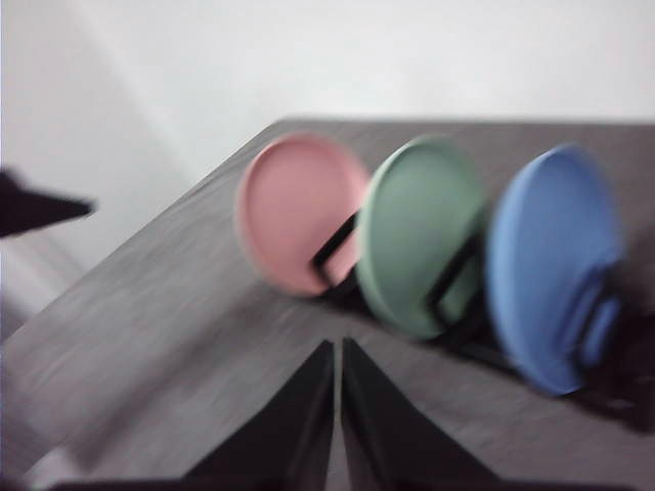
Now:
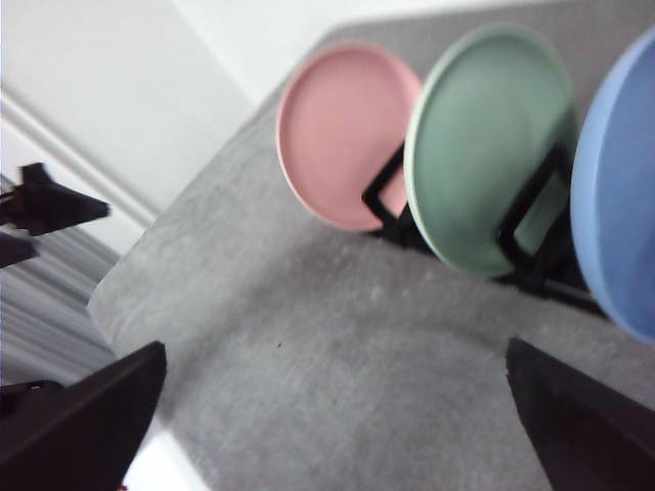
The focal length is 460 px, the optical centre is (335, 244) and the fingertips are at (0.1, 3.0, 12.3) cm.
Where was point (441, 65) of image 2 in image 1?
[389, 160]
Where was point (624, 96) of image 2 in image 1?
[527, 197]
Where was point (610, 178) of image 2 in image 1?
[517, 258]
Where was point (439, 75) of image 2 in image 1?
[388, 166]
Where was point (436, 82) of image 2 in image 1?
[385, 173]
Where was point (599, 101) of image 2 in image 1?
[509, 199]
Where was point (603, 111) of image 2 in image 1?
[513, 203]
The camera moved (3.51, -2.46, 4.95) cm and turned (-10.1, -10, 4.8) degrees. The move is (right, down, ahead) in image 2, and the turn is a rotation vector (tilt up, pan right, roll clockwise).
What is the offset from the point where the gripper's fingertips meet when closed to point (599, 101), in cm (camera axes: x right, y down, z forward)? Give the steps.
In image 1: (509, 199)
Lens distortion: small, but there's too little parallax to triangulate reliably
Depth by eye ≈ 24.4 cm
Right of the camera = (x − centre x) × depth ÷ focal length = (599 − 335) × 24.4 ÷ 460 = 14.0 cm
Down from the camera = (y − centre y) × depth ÷ focal length = (101 − 244) × 24.4 ÷ 460 = -7.6 cm
From the fingertips = (right, down, depth) − fingertips = (14.0, -7.6, 24.4) − (0.1, 3.0, 12.3) = (13.9, -10.6, 12.1) cm
Between the fingers? no
